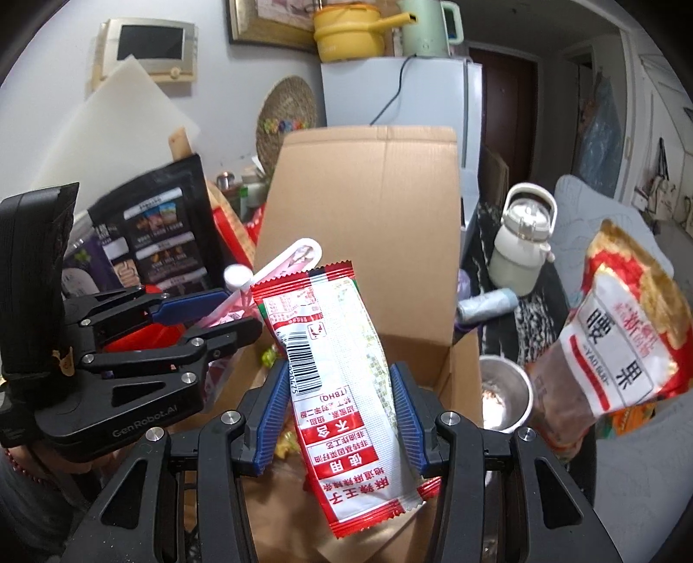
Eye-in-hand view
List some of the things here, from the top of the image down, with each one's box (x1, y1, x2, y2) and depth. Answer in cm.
1. white refrigerator: [322, 57, 483, 228]; 58.2 cm
2. woven round basket: [256, 76, 317, 177]; 45.1 cm
3. cardboard box: [215, 126, 482, 563]; 27.3 cm
4. black food pouch: [89, 154, 224, 294]; 25.3 cm
5. white insulated water bottle: [489, 182, 557, 297]; 34.4 cm
6. stainless steel cup: [479, 355, 533, 434]; 25.7 cm

